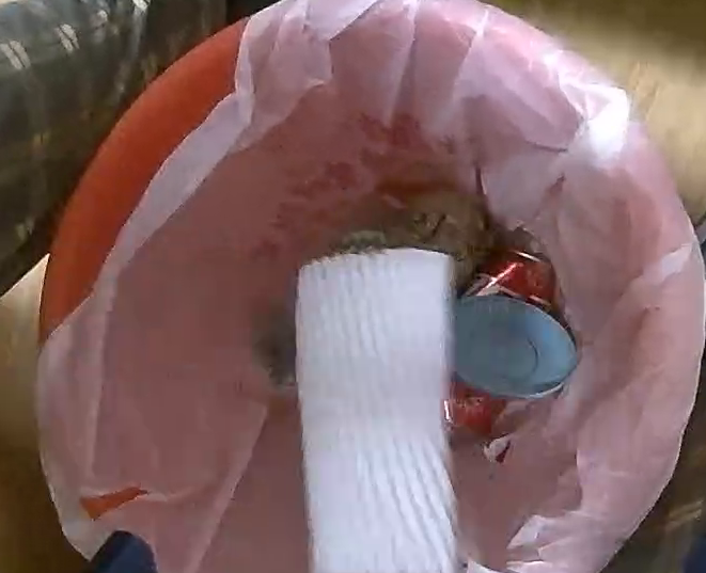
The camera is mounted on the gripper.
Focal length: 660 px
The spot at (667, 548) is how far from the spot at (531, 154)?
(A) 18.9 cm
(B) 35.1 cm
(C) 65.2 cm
A
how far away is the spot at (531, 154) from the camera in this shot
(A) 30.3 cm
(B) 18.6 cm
A
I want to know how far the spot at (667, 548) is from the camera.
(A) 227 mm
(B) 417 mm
A
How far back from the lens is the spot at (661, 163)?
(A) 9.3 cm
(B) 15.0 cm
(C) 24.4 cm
C
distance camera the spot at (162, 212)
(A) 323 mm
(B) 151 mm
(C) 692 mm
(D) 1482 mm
A
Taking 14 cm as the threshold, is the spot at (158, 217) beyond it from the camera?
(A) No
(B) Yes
B
